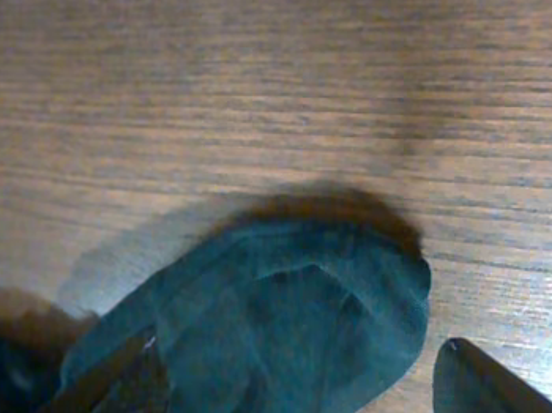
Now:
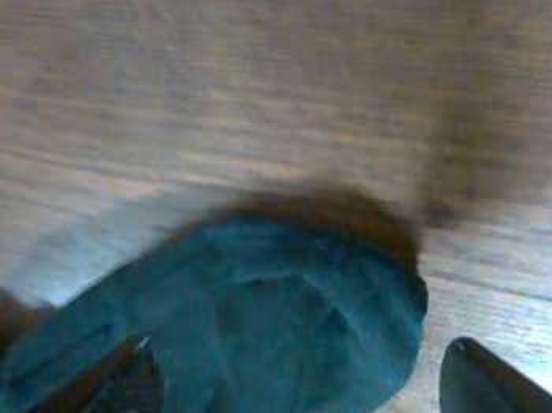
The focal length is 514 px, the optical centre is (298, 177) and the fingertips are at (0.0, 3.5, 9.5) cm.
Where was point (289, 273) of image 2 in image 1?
[307, 265]
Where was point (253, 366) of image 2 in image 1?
[282, 352]
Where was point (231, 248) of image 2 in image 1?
[254, 247]
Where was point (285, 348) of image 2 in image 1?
[309, 333]
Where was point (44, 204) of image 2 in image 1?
[86, 223]
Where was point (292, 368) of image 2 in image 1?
[317, 350]
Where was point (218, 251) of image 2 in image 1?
[242, 251]
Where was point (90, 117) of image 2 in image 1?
[121, 142]
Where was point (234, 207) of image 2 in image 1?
[254, 211]
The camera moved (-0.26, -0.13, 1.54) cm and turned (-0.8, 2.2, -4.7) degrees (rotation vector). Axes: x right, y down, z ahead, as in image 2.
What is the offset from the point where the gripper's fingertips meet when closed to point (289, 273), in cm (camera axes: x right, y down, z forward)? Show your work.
Same point in image 1: (307, 265)
Lens distortion: small
With the camera's turn undone = (307, 265) rotated by (0.8, -2.2, 4.7) degrees = (280, 257)
Shift in y = 257 - 273 = -16 px
Pixels from centre = 257 - 177 = 80 px
Depth = (focal length · move down - pixels from centre · move ahead) / shift = (514 · (-0.13) - 80 · 1.54) / (-16) = (-66.82 - 123.2) / (-16) = -190.02 / (-16) = 11.9 cm
Right of the camera = (x - centre x) · depth / focal length = (289 - 298) · 11.9 / 514 = -0.2 cm
Down from the camera = (y - centre y) · depth / focal length = (273 - 177) · 11.9 / 514 = 2.2 cm
From the fingertips = (right, down, depth) - fingertips = (-0.2, 2.2, 11.9) - (0.0, 3.5, 9.5) = (-0.2, -1.3, 2.4) cm
Would the fingertips close on that exact spot? no
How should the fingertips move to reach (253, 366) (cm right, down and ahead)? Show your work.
Same point in image 1: (282, 352)
Lens distortion: small
With the camera's turn undone = (282, 352) rotated by (0.8, -2.2, 4.7) degrees = (248, 342)
Shift in y = 342 - 366 = -24 px
Pixels from centre = 342 - 177 = 165 px
Depth = (focal length · move down - pixels from centre · move ahead) / shift = (514 · (-0.13) - 165 · 1.54) / (-24) = (-66.82 - 254.1) / (-24) = -320.92 / (-24) = 13.4 cm
Right of the camera = (x - centre x) · depth / focal length = (253 - 298) · 13.4 / 514 = -1.2 cm
Down from the camera = (y - centre y) · depth / focal length = (366 - 177) · 13.4 / 514 = 4.9 cm
From the fingertips = (right, down, depth) - fingertips = (-1.2, 4.9, 13.4) - (0.0, 3.5, 9.5) = (-1.2, 1.4, 3.9) cm
Would the fingertips close on that exact spot? no
